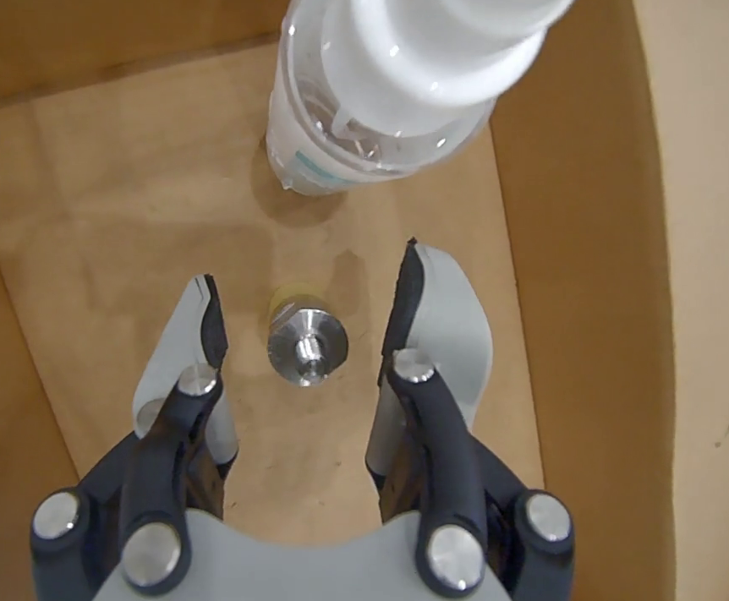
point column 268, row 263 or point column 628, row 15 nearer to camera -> point column 628, row 15
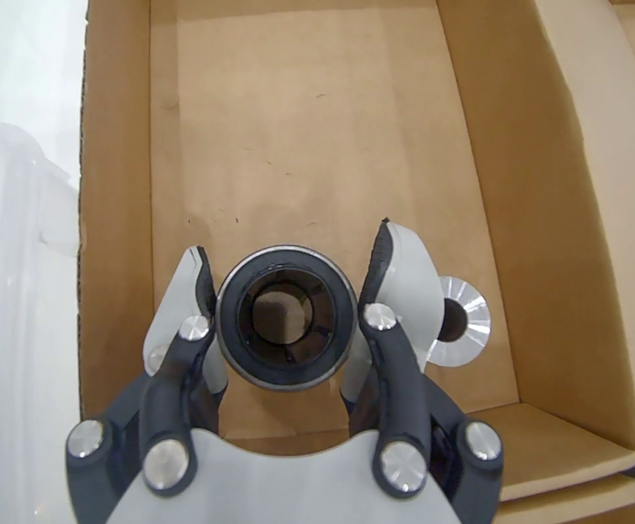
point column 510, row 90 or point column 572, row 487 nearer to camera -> point column 572, row 487
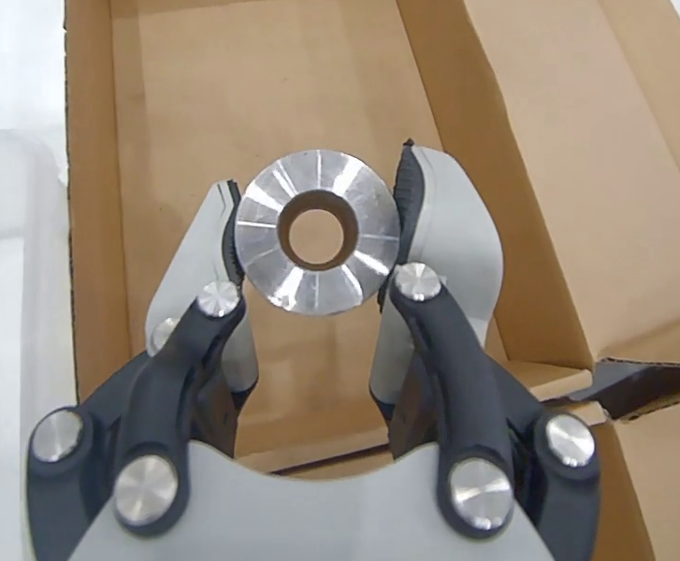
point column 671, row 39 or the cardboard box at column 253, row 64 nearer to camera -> the cardboard box at column 253, row 64
